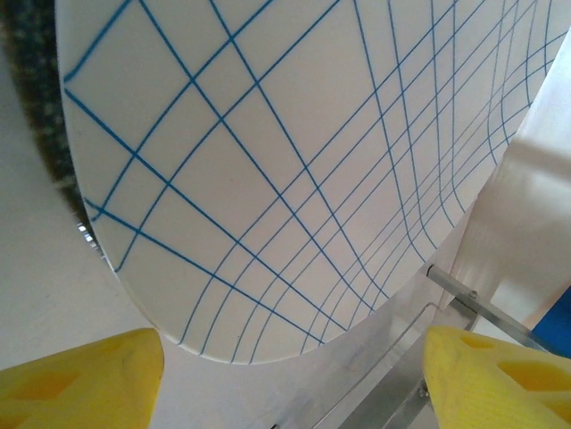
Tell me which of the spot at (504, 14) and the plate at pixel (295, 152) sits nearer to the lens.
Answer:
plate at pixel (295, 152)
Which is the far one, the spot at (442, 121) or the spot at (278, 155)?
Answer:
spot at (442, 121)
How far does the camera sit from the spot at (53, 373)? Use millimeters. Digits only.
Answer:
72
